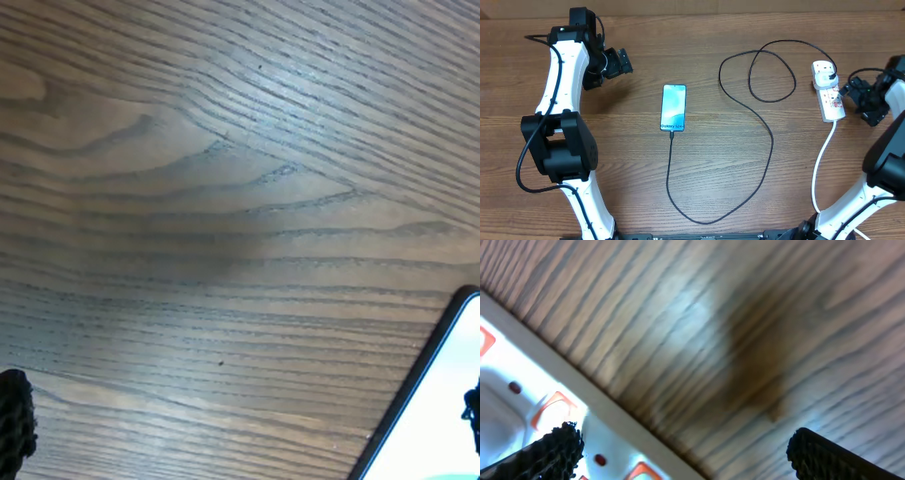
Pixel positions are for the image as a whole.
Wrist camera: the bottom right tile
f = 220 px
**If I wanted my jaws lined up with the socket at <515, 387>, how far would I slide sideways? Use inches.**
That's 3.4 in left.

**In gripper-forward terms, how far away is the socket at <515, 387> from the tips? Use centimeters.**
Around 1.8 cm to go.

